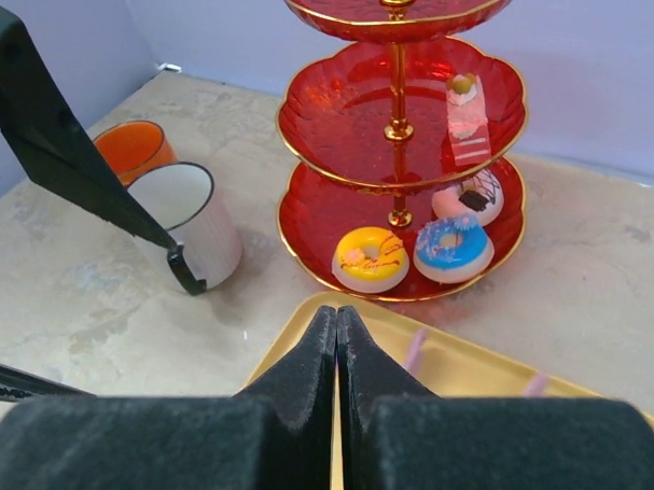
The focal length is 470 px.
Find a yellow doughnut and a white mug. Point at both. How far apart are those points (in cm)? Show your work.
Yellow doughnut: at (369, 257), depth ≈ 41.4 cm
White mug: at (176, 193), depth ≈ 43.7 cm
Offset in the image plane ≈ 18.9 cm
Depth offset = 43.7 − 41.4 = 2.3 cm
Total distance = √(offset in the image plane² + depth offset²) = √(18.9² + 2.3²) = 19.0 cm
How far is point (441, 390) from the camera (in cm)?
36.6
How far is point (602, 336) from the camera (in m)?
0.377
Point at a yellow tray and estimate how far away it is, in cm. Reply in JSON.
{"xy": [464, 371], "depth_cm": 37.2}
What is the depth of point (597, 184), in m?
0.476
